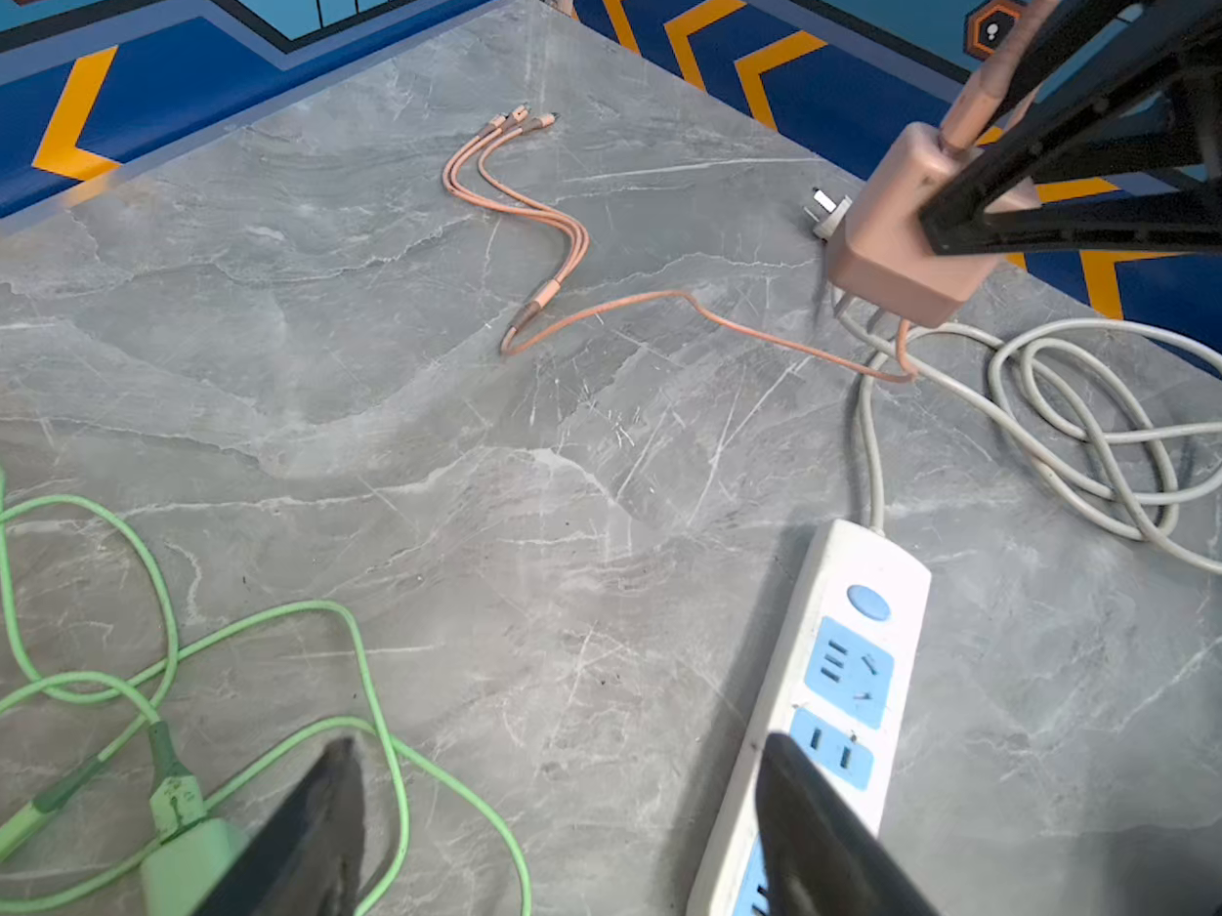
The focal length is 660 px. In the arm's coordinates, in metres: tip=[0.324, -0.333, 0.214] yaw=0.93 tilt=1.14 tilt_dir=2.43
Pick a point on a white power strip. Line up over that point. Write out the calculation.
White power strip: at (836, 684)
Where the gripper would land: (497, 881)
Offset right in the image ≈ 0.141 m
Offset up in the image ≈ 0.064 m
Image right, in the arm's axes = (cos(yaw), sin(yaw)) = (cos(0.93), sin(0.93)) = (0.598, 0.802)
Image up, in the arm's axes = (-sin(yaw), cos(yaw)) = (-0.802, 0.598)
Move = offset right × image right + offset up × image up = 0.141 × (0.598, 0.802) + 0.064 × (-0.802, 0.598) = (0.033, 0.151) m
Target = tip + move = (0.324, -0.333) + (0.033, 0.151) = (0.357, -0.182) m
Distance to move = √(0.033² + 0.151²) = 0.155 m
Lined up before moving (within 0.02 m)? 0.155 ≥ 0.02, so no
